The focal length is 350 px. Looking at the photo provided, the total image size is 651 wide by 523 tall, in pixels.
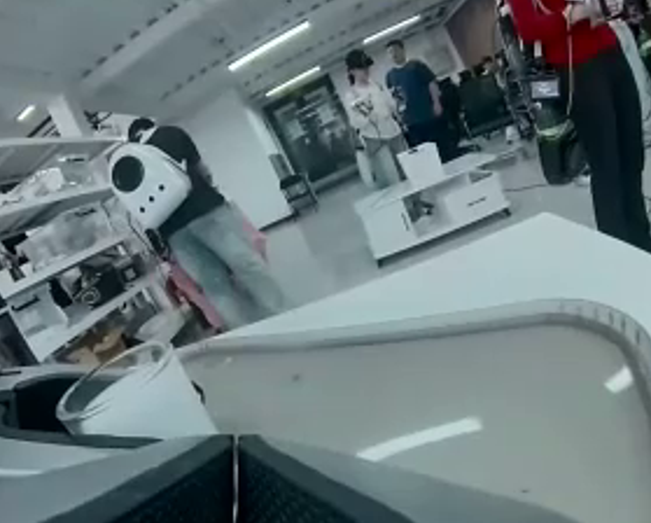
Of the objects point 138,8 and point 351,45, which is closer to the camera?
point 138,8

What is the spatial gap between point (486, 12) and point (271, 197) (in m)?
4.623

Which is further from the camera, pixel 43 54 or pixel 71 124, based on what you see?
pixel 71 124

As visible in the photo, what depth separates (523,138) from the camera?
4.600 m

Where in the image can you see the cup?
(129, 393)

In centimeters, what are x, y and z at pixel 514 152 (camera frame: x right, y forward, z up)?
(229.7, 409.6, 127.3)

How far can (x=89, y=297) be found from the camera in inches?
82.38

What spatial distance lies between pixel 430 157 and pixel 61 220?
2.521 meters

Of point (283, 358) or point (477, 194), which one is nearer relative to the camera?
point (283, 358)

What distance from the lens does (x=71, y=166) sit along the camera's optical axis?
7.112 feet

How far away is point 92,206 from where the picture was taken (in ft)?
7.104

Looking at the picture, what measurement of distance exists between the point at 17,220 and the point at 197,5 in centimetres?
275.3

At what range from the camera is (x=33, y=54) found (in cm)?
222.1

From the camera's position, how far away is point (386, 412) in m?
0.173

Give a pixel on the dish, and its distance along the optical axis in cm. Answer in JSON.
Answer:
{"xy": [500, 421], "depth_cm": 14.0}

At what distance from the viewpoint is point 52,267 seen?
1636mm

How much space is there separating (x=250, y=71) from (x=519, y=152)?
12.118 feet

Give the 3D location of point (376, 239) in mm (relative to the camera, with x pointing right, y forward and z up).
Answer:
(351, 2448, 150)

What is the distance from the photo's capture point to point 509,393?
152 millimetres
